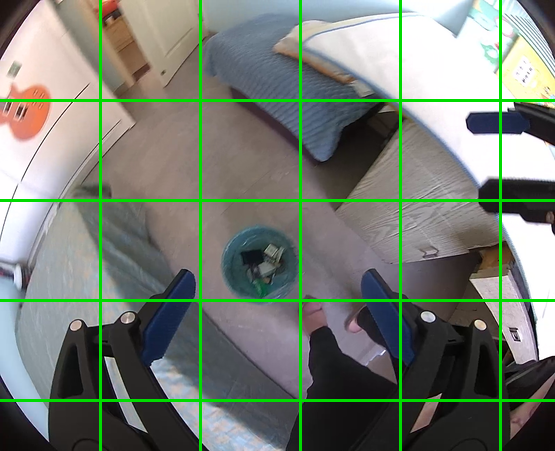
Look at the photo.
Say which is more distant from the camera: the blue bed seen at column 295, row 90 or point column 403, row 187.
blue bed seen at column 295, row 90
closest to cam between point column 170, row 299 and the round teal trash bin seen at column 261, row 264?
point column 170, row 299
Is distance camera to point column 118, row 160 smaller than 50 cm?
Nope.
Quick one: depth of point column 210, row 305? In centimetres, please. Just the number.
82.1
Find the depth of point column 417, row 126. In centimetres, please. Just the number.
28.1
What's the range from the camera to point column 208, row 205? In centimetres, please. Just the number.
94.2
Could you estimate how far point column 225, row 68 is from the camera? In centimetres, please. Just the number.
77.1
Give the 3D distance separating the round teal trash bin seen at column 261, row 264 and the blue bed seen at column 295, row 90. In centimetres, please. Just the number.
63.1
